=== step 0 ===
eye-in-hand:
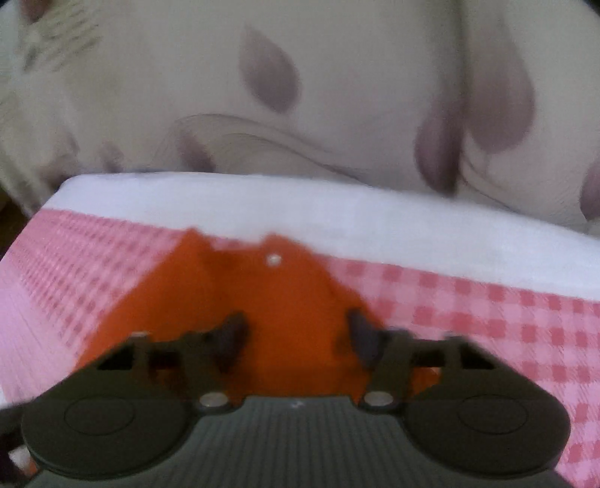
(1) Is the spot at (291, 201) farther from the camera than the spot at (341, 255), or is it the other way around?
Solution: The spot at (291, 201).
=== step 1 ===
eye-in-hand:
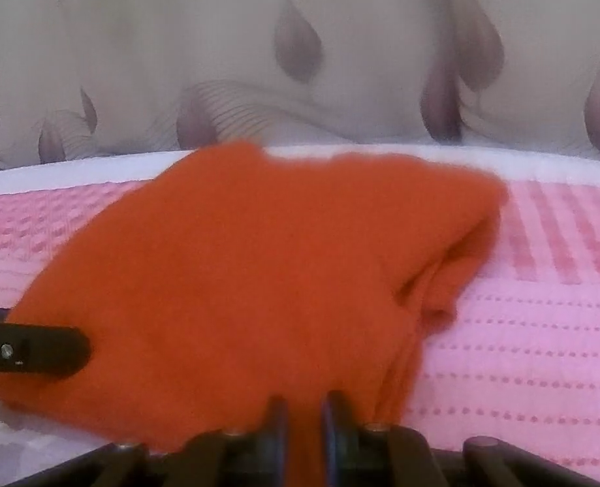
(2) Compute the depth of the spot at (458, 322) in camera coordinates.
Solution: 20.7cm.
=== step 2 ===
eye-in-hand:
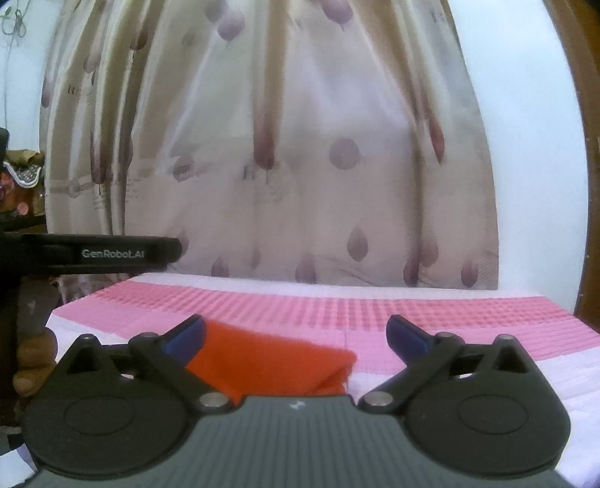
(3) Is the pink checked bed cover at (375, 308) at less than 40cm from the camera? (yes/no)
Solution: No.
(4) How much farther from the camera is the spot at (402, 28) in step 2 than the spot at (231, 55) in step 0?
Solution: 31.8cm.
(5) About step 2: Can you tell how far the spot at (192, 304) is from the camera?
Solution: 55.2cm.
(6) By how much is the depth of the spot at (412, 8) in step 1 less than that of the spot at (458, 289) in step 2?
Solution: 23.2cm.
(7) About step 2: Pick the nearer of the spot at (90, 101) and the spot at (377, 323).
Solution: The spot at (377, 323).
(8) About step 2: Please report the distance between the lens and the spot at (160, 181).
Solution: 71.3cm.
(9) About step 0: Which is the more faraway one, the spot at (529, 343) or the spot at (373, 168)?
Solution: The spot at (373, 168).
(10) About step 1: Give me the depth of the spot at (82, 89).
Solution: 53.4cm.
